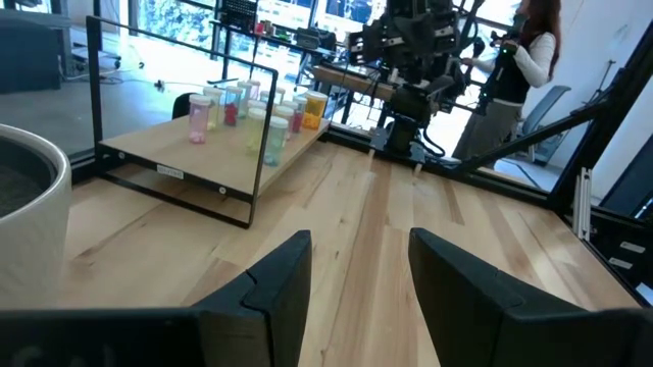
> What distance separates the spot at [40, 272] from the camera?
14.6 cm
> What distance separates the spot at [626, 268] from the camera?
70.5 cm
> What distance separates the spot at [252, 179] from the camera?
40.1 cm
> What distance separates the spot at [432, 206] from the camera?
58.0 cm
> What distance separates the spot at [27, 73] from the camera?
226.3 cm
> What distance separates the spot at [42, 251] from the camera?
14.2 cm
